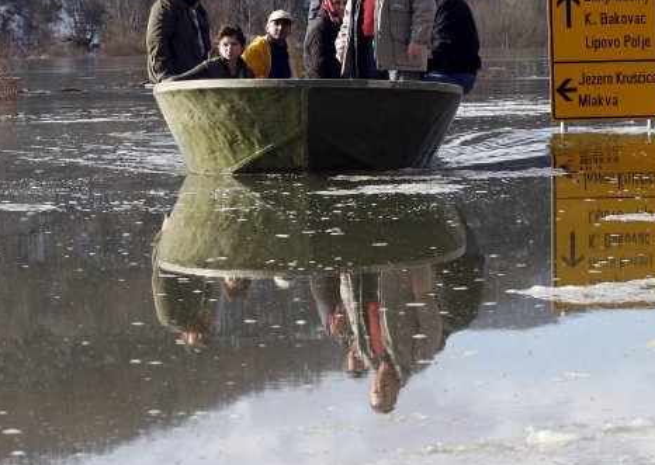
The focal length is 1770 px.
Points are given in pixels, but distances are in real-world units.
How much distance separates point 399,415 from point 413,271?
3115 millimetres

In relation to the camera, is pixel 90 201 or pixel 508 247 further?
pixel 90 201

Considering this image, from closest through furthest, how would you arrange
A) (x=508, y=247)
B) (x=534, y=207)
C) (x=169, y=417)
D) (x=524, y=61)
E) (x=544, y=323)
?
(x=169, y=417), (x=544, y=323), (x=508, y=247), (x=534, y=207), (x=524, y=61)

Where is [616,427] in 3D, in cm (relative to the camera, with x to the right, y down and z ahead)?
(91, 62, 561)

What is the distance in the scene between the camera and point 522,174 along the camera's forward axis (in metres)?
14.4

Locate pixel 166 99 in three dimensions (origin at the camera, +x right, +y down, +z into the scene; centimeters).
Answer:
(-134, -111, 1463)

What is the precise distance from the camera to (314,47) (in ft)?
51.8

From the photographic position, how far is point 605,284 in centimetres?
841

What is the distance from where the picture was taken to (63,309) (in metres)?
7.97

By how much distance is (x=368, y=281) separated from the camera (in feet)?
28.1

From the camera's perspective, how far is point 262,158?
14359 mm

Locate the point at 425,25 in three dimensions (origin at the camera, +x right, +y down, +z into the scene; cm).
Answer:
(81, -172, 1465)

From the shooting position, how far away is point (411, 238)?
400 inches

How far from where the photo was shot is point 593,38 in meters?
17.1

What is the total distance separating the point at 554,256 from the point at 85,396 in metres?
3.90

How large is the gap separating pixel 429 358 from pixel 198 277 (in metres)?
2.32

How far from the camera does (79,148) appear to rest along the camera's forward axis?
18878 mm

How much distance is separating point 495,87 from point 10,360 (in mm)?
28808

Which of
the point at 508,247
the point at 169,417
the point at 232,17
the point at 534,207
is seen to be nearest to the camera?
the point at 169,417

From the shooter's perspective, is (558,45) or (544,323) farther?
(558,45)

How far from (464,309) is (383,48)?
721 cm

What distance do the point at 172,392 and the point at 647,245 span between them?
424cm

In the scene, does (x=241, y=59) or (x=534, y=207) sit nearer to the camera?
(x=534, y=207)
